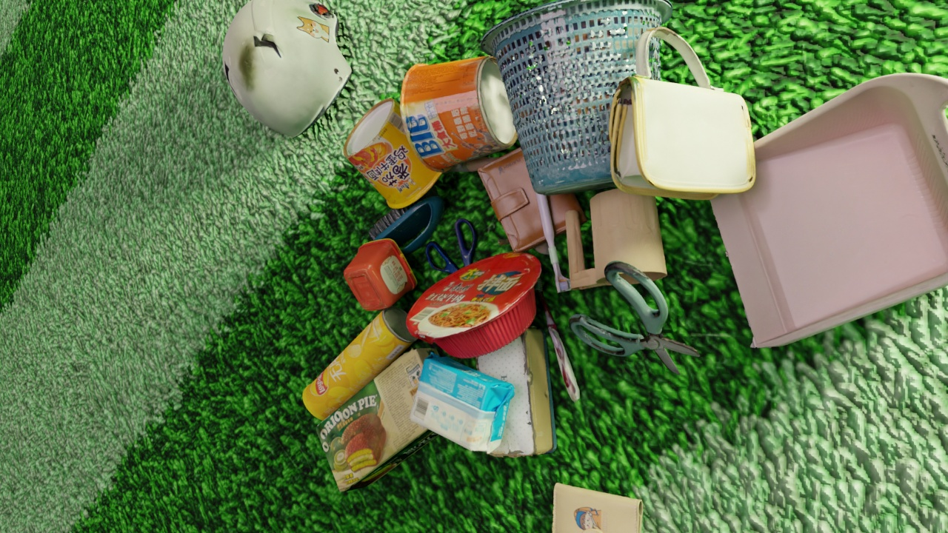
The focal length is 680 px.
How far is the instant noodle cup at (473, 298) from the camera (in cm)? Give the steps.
Opposite edges: (408, 330), (541, 263)
Actual span parallel to the image plane ≈ 19.5 cm
Span in pixels = √((541 - 408)² + (330 - 263)²) = 149 px
Distance = focal length · actual span / span in pixels = 680 · 19.5 / 149 = 89.0 cm
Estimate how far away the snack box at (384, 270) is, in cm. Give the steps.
Opposite edges: (361, 245), (394, 303)
Actual span parallel to the image plane ≈ 10.0 cm
Span in pixels = √((394 - 361)² + (303 - 245)²) = 67 px
Distance = focal length · actual span / span in pixels = 680 · 10.0 / 67 = 101.5 cm
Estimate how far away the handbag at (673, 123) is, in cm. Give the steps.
Opposite edges: (666, 27), (666, 197)
Actual span parallel to the image plane ≈ 18.3 cm
Span in pixels = 197 - 27 = 170 px
Distance = focal length · actual span / span in pixels = 680 · 18.3 / 170 = 73.2 cm
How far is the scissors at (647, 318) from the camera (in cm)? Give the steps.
Opposite edges: (569, 319), (699, 355)
Actual span parallel to the image plane ≈ 15.7 cm
Span in pixels = √((699 - 569)² + (355 - 319)²) = 135 px
Distance = focal length · actual span / span in pixels = 680 · 15.7 / 135 = 79.1 cm
